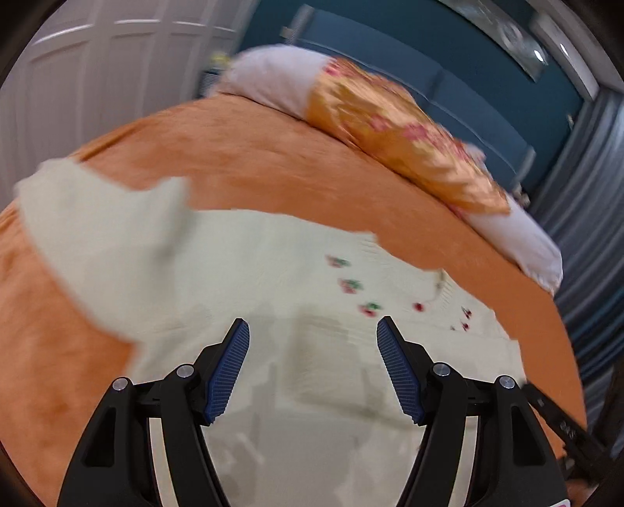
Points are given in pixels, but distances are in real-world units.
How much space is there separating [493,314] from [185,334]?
0.43 meters

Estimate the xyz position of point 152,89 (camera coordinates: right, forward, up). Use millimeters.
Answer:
(-837, 782, 888)

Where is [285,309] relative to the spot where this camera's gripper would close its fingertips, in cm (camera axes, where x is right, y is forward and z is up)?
(-2.4, 7.5, -0.8)

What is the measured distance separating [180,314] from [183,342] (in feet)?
0.07

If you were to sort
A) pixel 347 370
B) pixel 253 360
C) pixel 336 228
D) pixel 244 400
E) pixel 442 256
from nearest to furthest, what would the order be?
pixel 244 400 → pixel 253 360 → pixel 347 370 → pixel 336 228 → pixel 442 256

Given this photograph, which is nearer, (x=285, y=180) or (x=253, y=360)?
(x=253, y=360)

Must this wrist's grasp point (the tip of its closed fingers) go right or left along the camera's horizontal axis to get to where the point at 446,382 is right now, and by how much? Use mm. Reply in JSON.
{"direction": "right", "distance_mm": 44}

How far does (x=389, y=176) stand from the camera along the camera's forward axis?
60.9cm

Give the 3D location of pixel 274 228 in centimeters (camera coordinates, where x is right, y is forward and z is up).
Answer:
(-4.3, 26.0, 3.5)

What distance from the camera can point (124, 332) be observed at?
128 mm

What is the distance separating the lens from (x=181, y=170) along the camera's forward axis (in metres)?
0.29

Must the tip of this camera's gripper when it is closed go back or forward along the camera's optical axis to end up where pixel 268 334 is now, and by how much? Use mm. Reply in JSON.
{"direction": "forward", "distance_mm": 52}

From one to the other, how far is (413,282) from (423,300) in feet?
0.10

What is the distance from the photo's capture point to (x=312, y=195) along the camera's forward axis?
1.220ft

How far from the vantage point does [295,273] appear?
0.24 m

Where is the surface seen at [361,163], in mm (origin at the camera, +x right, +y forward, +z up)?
(125, 581, 252)

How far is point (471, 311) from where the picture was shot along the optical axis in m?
0.31

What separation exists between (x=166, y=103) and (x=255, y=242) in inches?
54.25

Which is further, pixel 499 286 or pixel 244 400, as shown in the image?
pixel 499 286

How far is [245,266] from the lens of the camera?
0.21 m

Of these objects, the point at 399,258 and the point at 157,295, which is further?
the point at 399,258

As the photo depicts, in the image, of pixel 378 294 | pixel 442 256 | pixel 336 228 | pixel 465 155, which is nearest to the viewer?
pixel 378 294

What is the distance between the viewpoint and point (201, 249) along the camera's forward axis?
0.674 ft

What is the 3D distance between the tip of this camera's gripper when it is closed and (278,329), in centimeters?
6.9

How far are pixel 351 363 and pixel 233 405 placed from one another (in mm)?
105

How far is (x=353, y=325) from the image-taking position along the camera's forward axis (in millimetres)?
223

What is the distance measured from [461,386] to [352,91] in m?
0.72
